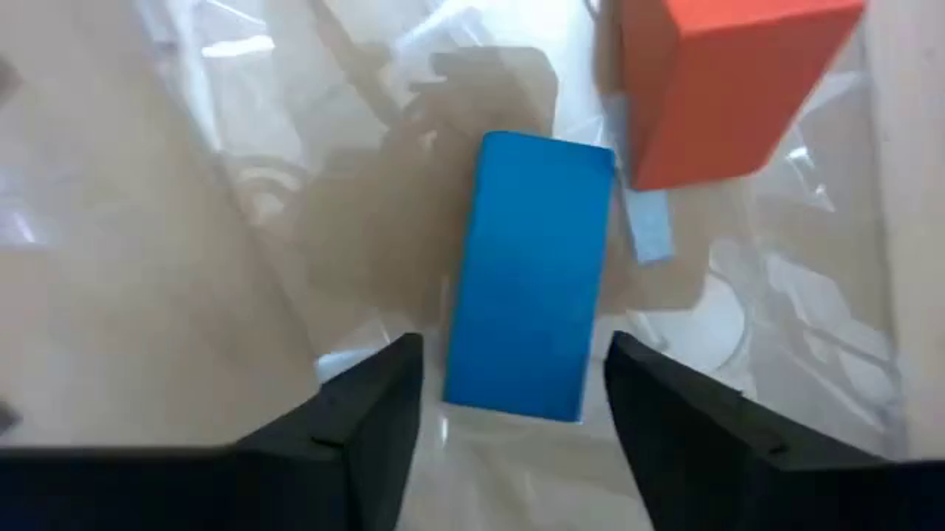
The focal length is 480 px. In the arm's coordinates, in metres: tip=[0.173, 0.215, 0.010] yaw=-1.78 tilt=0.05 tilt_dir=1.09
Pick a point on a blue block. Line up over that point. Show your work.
Blue block: pixel (530, 276)
Going straight down, the gripper lands at: (523, 348)
Gap right in the picture ≈ 0.001 m
Gap up in the picture ≈ 0.020 m
Picture right, in the arm's axes = (cos(yaw), sin(yaw)) = (cos(-1.78), sin(-1.78)) = (-0.208, -0.978)
Picture up, in the arm's axes = (-sin(yaw), cos(yaw)) = (0.978, -0.208)
Move = gap right × picture right + gap up × picture up = 0.001 × (-0.208, -0.978) + 0.020 × (0.978, -0.208) = (0.019, -0.005) m
Goal = tip + move = (0.173, 0.215) + (0.019, -0.005) = (0.192, 0.210) m
Length of the move = √(0.019² + (-0.005)²) = 0.01965 m
Lined up to begin with (within 0.02 m)? 0.01965 < 0.02, so yes
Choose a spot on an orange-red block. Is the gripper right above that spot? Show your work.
Orange-red block: pixel (724, 80)
Going straight down, the gripper lands at: (523, 348)
Gap right in the picture ≈ 0.031 m
Gap up in the picture ≈ 0.058 m
Picture right, in the arm's axes = (cos(yaw), sin(yaw)) = (cos(-1.78), sin(-1.78)) = (-0.208, -0.978)
Picture up, in the arm's axes = (-sin(yaw), cos(yaw)) = (0.978, -0.208)
Move = gap right × picture right + gap up × picture up = 0.031 × (-0.208, -0.978) + 0.058 × (0.978, -0.208) = (0.050, -0.042) m
Goal = tip + move = (0.173, 0.215) + (0.050, -0.042) = (0.223, 0.173) m
Length of the move = √(0.050² + (-0.042)²) = 0.065 m
Lined up (within 0.02 m)? 0.065 ≥ 0.02, so no
